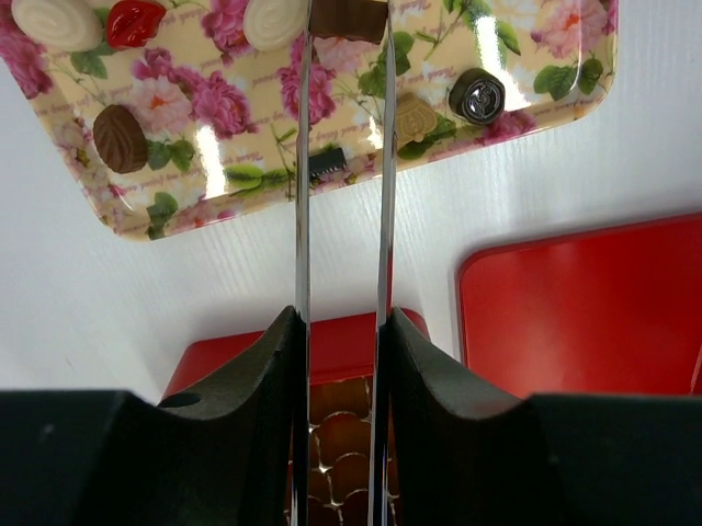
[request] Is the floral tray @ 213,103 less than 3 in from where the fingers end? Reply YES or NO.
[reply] NO
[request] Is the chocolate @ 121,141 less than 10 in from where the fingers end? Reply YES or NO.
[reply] YES
